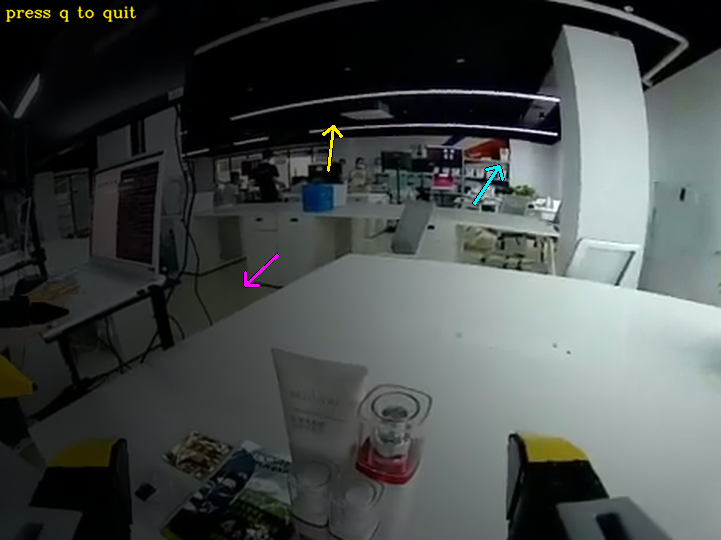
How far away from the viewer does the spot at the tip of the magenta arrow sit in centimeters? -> 322.1
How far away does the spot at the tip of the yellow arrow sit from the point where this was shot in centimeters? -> 534.4
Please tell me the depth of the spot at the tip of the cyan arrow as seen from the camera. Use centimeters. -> 511.7
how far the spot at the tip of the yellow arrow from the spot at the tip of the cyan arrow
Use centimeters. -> 291.5
